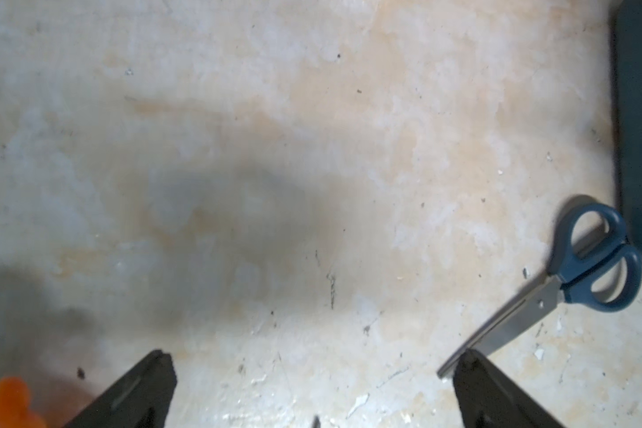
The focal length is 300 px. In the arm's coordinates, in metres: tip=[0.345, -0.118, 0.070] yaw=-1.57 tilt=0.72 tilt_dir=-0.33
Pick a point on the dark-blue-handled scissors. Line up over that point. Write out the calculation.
Dark-blue-handled scissors: pixel (569, 281)
Spot straight below the gripper: (290, 328)
Offset right in the image ≈ 0.177 m
Offset up in the image ≈ 0.018 m
Image right, in the arm's axes = (cos(yaw), sin(yaw)) = (cos(-1.57), sin(-1.57)) = (0.001, -1.000)
Image up, in the arm's axes = (-sin(yaw), cos(yaw)) = (1.000, 0.001)
Move = offset right × image right + offset up × image up = 0.177 × (0.001, -1.000) + 0.018 × (1.000, 0.001) = (0.018, -0.177) m
New position = tip + move = (0.345, -0.118) + (0.018, -0.177) = (0.363, -0.295) m
Length of the move = √(0.018² + (-0.177)²) = 0.178 m
Lined up already (within 0.02 m)? 0.178 ≥ 0.02, so no
